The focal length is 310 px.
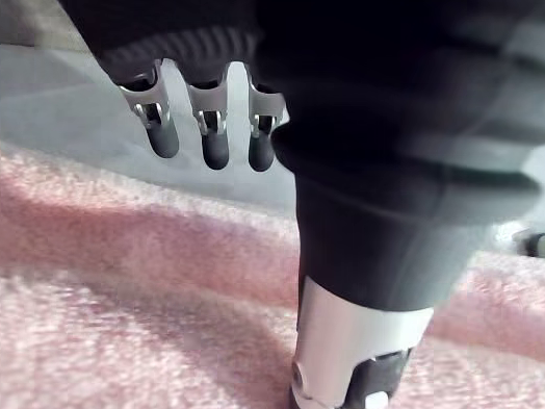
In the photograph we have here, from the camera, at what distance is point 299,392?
0.259ft

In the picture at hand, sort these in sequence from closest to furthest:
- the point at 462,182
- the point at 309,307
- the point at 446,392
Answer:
the point at 462,182
the point at 309,307
the point at 446,392

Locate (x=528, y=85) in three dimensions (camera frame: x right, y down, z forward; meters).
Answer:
(0.037, -0.017, 0.045)

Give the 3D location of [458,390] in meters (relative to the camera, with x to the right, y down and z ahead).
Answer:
(0.059, 0.059, 0.097)

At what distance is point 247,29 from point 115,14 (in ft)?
0.106

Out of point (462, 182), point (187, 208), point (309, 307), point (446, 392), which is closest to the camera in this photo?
point (462, 182)

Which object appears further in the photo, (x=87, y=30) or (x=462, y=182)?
(x=87, y=30)

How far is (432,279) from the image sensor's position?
0.061 metres

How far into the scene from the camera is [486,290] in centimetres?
13.3

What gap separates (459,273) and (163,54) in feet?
0.291

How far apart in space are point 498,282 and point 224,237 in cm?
12.2

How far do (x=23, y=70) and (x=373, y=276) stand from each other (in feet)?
0.627

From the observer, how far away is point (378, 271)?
5.9cm

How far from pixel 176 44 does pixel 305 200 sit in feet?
0.166

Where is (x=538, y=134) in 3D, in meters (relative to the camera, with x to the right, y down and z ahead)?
(0.043, -0.011, 0.051)

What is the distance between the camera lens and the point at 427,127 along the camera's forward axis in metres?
0.049

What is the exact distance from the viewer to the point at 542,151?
0.180m

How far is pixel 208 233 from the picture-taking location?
0.433ft

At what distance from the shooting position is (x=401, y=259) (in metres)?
0.057

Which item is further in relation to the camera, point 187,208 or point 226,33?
point 187,208

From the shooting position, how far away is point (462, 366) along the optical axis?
0.107 m

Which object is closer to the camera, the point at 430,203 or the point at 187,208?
the point at 430,203
